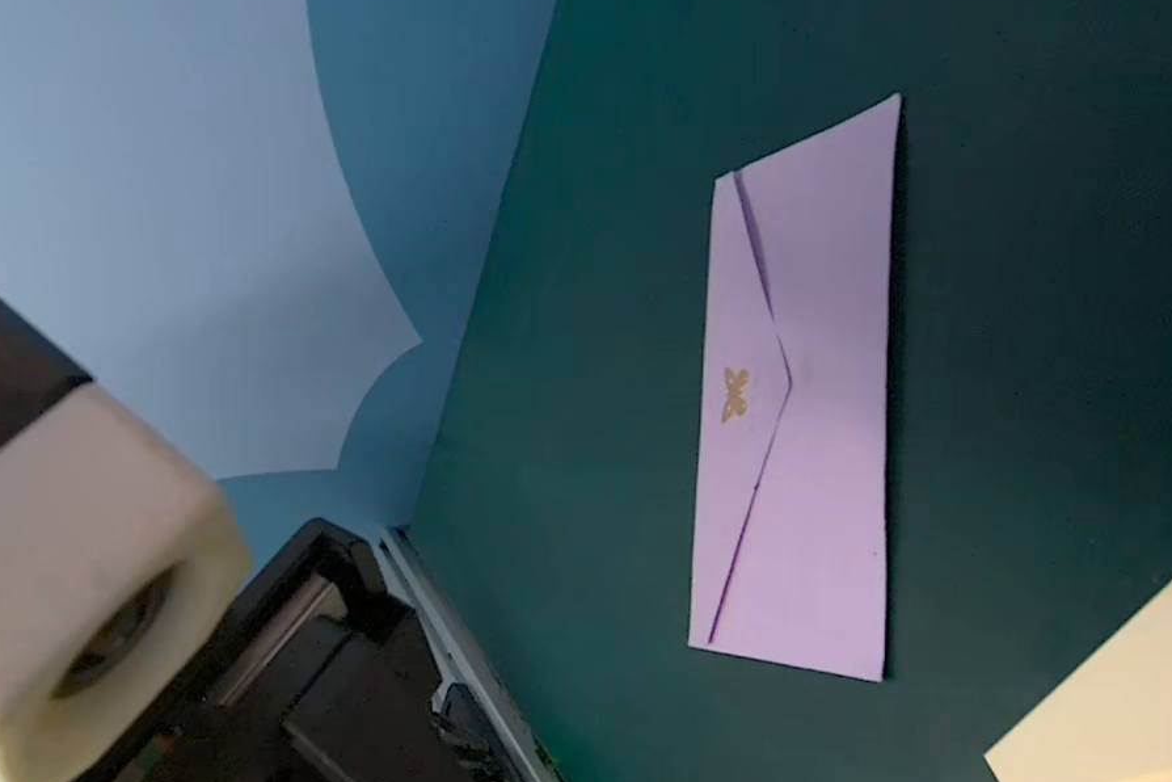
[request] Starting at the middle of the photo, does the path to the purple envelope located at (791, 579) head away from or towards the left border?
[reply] away from
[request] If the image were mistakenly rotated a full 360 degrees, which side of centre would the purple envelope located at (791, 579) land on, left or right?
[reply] right
